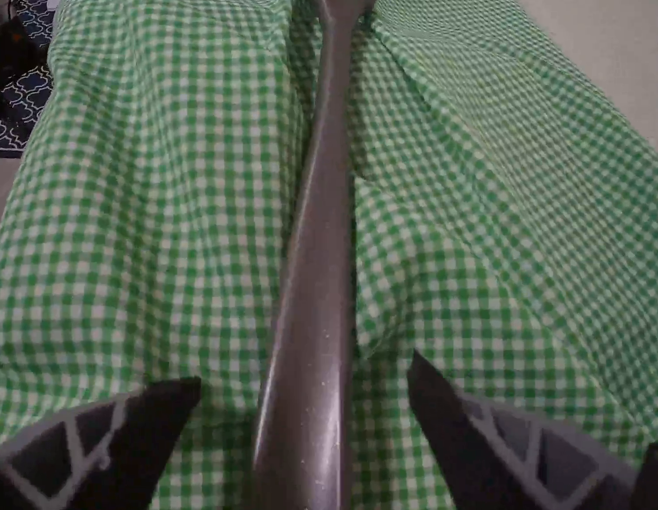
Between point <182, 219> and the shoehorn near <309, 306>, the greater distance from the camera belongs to point <182, 219>.
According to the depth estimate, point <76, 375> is twelve centimetres from the camera.
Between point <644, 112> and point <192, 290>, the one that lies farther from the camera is point <644, 112>.
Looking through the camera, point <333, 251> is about fourteen centimetres away.
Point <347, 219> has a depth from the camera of fifteen centimetres.
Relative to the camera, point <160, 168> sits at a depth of sixteen centimetres.
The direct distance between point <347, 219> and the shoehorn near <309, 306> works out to four centimetres.
